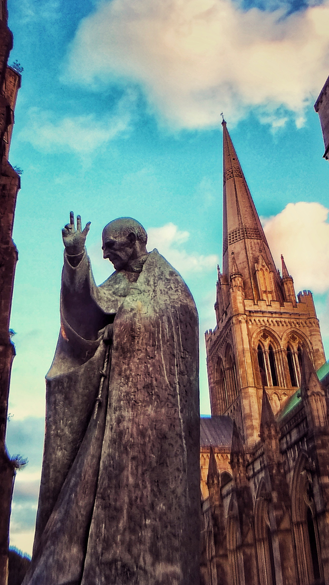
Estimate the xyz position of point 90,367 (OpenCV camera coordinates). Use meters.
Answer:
(-0.42, 0.42, 2.74)

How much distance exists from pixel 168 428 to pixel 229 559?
2784cm

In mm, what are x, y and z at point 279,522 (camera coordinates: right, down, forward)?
(4496, 9069, 19433)

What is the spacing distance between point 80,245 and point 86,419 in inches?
38.3

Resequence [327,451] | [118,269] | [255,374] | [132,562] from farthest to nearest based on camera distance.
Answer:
[255,374]
[327,451]
[118,269]
[132,562]

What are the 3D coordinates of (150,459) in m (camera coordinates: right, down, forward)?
(-0.07, 0.83, 2.40)

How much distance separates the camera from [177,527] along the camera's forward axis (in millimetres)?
2308

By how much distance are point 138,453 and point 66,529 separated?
1.64 ft

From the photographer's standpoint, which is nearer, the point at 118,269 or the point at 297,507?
the point at 118,269

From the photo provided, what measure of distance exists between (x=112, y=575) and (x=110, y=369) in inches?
39.5

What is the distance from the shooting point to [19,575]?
3566 centimetres

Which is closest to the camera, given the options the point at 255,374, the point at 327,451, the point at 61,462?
the point at 61,462

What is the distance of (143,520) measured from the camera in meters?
2.27

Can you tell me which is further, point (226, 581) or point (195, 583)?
point (226, 581)

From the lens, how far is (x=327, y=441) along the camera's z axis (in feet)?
56.2

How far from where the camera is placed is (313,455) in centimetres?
1753

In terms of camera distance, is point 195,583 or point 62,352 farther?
point 62,352

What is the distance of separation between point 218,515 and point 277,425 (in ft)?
27.8

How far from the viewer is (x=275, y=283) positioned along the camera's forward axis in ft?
156

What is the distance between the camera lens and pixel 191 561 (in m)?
2.32

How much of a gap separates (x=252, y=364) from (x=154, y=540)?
3989 cm

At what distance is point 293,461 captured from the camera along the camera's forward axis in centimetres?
1982

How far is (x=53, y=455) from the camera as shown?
8.67 feet
